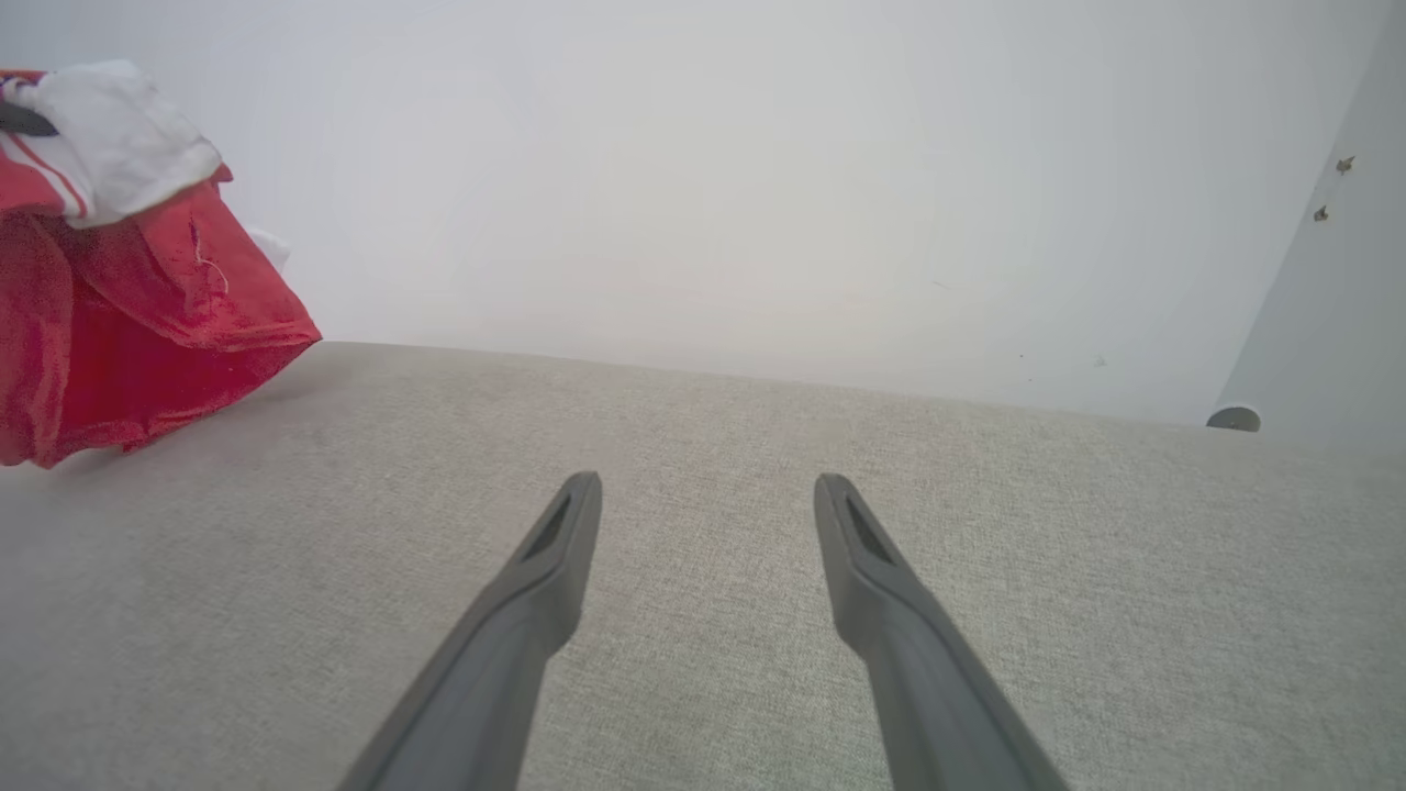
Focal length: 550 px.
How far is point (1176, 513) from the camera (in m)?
0.24
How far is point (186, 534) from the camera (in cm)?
26.9
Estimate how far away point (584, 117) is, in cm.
49.8
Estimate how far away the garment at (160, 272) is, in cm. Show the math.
Real size ~ 21.7 cm
Edge pixels: (160, 92), (160, 435)
Size in pixels = 435 - 92 = 343 px
Distance from the camera = focal length * real size / size in pixels = 550 * 21.7 / 343 = 34.8 cm
